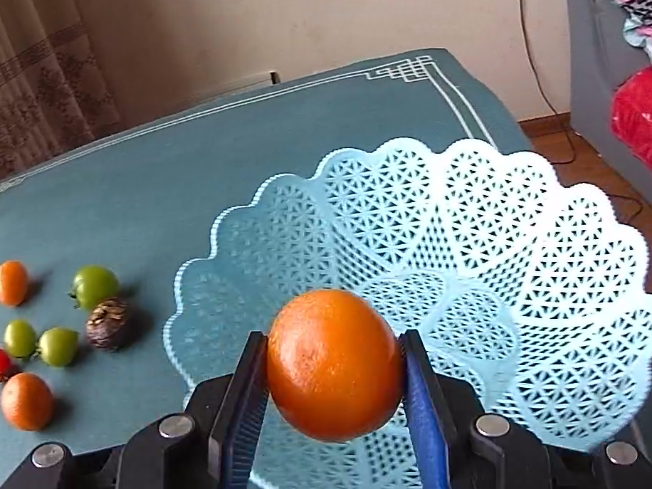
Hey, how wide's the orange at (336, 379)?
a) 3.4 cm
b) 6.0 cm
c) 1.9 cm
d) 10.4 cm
a) 3.4 cm
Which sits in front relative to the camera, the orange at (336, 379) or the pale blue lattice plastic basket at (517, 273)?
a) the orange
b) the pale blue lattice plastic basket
a) the orange
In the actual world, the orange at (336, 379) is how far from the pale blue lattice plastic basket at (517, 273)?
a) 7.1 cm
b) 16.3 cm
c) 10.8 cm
b) 16.3 cm
